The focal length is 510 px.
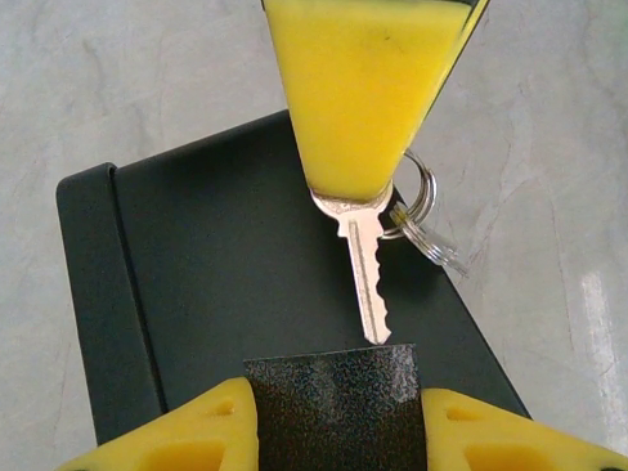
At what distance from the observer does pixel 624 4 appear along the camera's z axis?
0.387 m

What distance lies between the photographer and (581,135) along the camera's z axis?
1.098 ft

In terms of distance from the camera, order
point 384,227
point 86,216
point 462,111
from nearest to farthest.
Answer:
point 384,227 → point 86,216 → point 462,111

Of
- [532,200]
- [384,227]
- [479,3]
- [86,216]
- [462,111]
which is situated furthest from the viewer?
[462,111]

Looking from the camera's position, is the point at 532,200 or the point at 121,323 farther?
the point at 532,200

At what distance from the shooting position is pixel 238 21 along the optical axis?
1.415ft

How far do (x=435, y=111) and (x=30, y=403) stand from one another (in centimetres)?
31.8

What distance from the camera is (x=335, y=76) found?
0.085m

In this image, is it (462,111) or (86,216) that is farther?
(462,111)

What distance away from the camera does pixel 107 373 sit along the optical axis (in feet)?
0.374

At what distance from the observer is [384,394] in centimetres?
8.5

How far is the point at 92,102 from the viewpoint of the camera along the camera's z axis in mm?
408

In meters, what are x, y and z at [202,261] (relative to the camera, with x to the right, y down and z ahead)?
(-0.027, 0.006, 0.125)

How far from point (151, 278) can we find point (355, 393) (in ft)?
0.204

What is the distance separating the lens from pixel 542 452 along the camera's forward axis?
0.067 m

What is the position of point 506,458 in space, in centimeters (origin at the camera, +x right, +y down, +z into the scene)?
(2.7, 3.1, 7.0)

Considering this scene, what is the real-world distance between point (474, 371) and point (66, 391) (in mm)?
268

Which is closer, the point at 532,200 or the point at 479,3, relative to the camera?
the point at 479,3

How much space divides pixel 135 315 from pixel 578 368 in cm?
24.2

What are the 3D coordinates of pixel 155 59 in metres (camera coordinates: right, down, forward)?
(-0.131, -0.146, 0.422)

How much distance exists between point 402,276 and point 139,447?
0.068 meters

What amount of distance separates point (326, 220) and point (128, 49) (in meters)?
0.377

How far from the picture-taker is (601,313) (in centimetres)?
27.8
